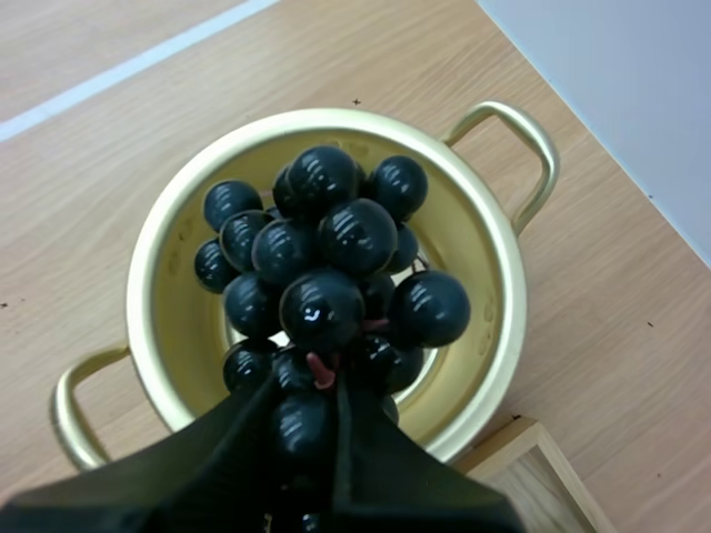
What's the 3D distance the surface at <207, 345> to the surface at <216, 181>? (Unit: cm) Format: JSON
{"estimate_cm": 7.9}

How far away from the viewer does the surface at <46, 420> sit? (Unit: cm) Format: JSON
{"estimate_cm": 23.0}

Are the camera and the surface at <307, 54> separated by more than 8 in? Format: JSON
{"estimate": true}

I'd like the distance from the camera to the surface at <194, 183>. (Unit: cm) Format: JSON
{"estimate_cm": 19.0}

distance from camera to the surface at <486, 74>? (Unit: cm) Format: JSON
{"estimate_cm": 29.1}

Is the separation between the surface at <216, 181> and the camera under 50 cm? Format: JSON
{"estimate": true}

